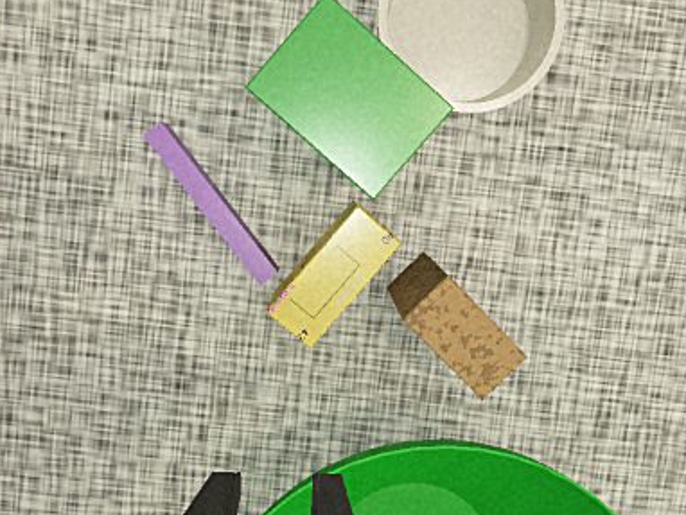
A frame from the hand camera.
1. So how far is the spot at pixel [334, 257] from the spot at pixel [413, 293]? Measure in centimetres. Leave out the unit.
4.3
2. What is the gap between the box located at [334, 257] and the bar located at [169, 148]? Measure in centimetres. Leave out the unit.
0.6
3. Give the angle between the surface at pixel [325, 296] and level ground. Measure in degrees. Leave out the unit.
0
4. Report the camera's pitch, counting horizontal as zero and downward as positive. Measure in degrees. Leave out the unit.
82
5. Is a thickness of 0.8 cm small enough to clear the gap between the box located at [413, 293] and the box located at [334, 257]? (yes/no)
yes
